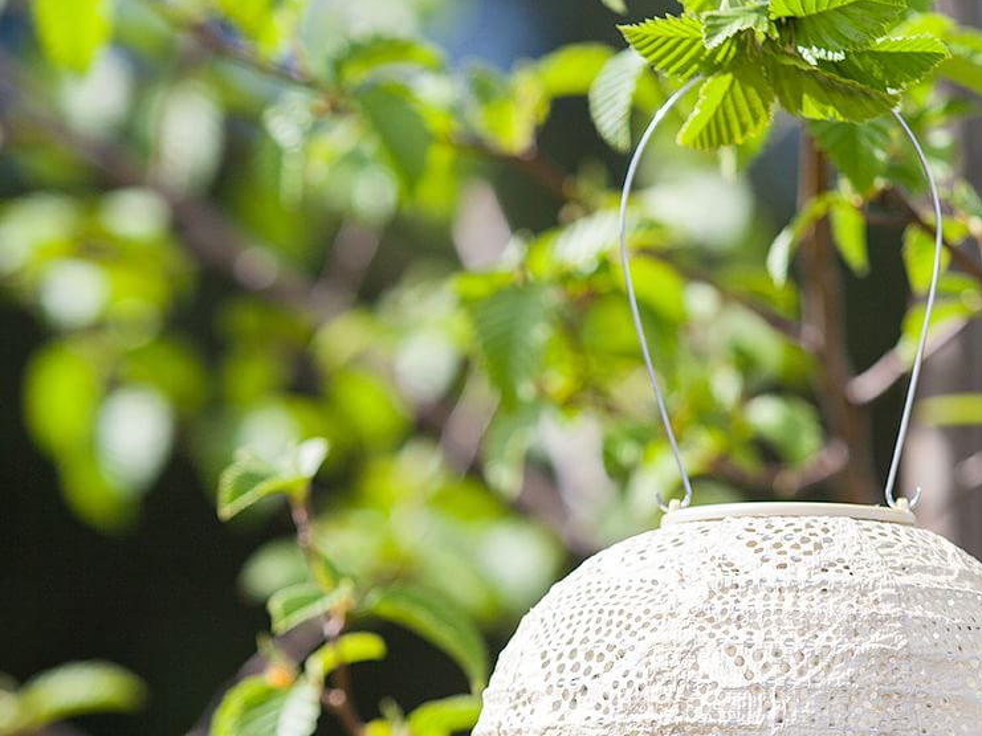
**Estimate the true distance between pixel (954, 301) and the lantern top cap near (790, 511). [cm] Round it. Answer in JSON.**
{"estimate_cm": 35}

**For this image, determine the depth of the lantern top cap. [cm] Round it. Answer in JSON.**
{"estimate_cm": 100}

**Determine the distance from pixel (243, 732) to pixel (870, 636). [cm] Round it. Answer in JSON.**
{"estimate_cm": 38}

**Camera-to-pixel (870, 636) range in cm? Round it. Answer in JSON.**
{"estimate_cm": 95}

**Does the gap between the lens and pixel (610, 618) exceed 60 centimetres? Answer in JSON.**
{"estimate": true}

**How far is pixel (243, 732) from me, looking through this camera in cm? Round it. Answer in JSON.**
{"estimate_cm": 121}

